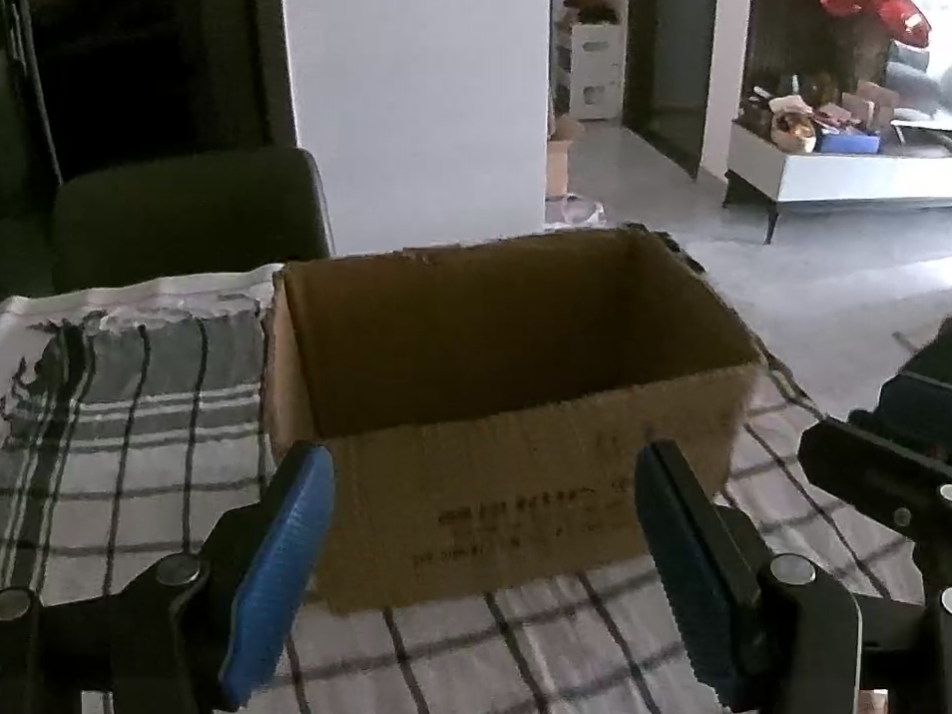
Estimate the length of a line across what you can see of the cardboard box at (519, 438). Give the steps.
Actual size ≈ 19.8 cm
Edges: (497, 242), (535, 576)
Size in the image = √((535 - 497)² + (576 - 242)²) = 336 px
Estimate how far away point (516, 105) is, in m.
1.405
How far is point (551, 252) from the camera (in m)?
0.377
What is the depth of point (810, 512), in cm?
36.0
